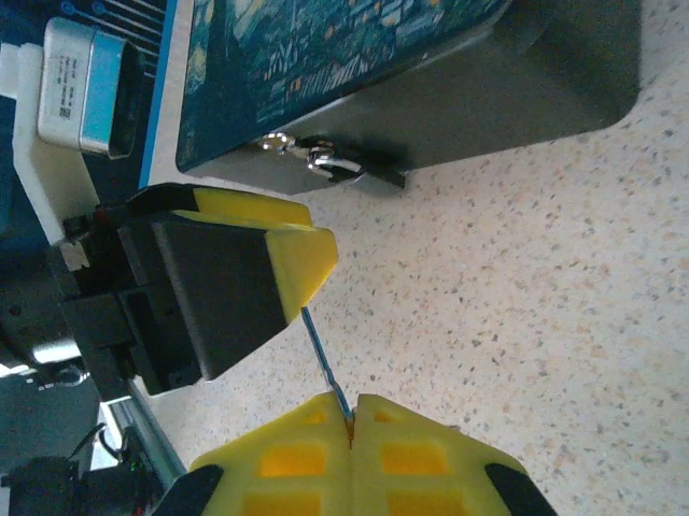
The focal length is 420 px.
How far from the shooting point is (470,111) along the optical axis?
0.149 m

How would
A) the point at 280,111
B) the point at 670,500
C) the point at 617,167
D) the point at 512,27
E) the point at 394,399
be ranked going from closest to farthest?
the point at 512,27
the point at 670,500
the point at 617,167
the point at 280,111
the point at 394,399

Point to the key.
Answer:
(321, 360)

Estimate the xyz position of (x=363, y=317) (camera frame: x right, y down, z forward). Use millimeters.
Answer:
(10, 33, 249)

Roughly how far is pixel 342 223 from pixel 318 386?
0.108 m

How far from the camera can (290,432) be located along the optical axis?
73mm

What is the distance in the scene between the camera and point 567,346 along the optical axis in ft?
0.525

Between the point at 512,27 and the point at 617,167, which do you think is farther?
the point at 617,167

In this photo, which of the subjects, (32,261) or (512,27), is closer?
(512,27)

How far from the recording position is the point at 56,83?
143mm

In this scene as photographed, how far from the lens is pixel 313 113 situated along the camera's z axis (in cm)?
15.9

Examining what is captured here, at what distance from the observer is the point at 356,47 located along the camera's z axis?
14.0 cm

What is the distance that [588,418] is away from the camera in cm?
15.2

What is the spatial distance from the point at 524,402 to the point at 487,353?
25mm

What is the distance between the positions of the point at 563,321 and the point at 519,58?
98 millimetres

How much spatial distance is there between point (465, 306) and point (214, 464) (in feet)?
0.503

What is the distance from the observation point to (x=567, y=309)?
0.529 ft

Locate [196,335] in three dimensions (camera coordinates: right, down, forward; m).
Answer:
(-0.050, 0.025, 0.142)
